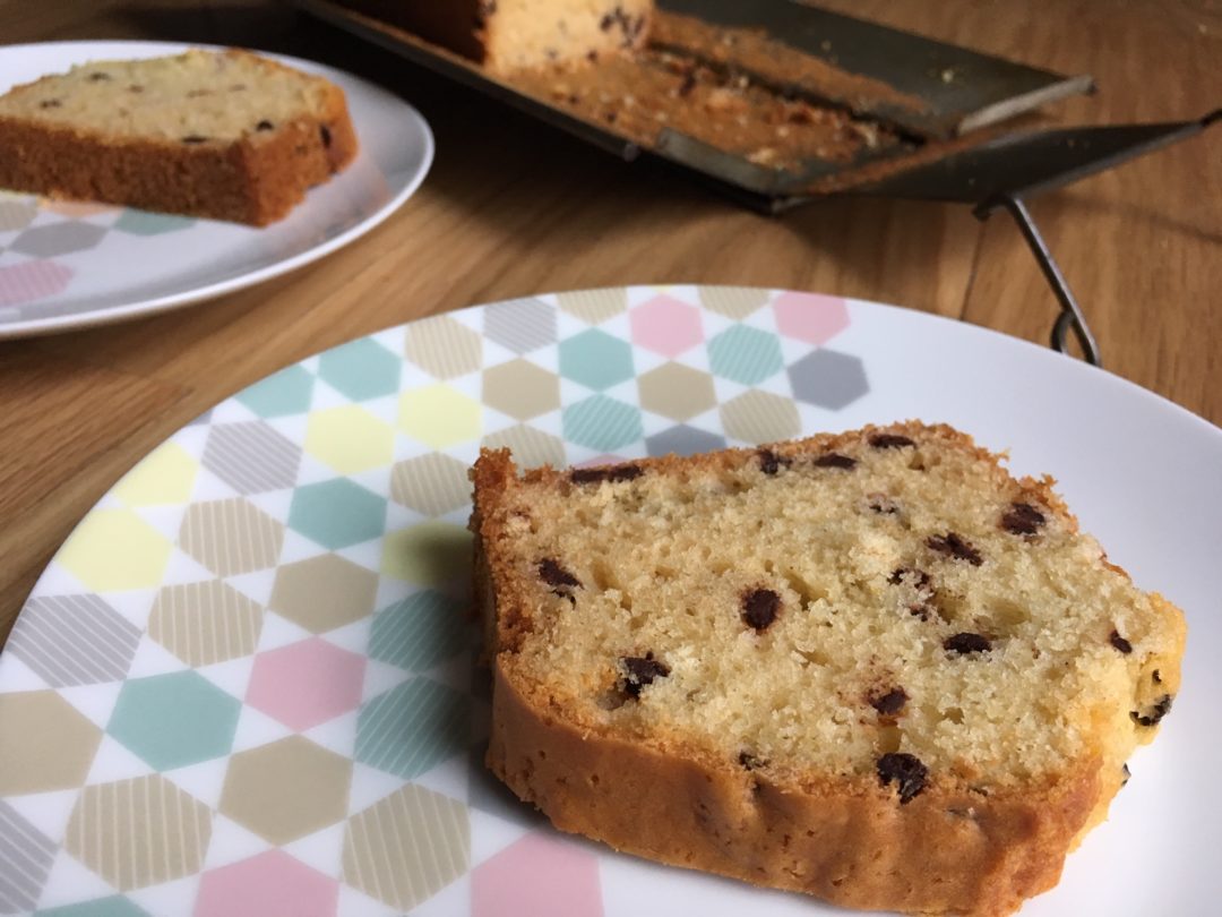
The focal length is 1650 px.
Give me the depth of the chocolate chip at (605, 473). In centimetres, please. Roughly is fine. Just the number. 24
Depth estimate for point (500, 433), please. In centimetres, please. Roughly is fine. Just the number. 26
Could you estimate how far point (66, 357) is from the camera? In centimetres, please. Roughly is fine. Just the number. 29
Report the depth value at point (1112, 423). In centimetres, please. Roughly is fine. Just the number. 26
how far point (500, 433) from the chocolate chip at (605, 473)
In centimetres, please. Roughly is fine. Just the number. 3
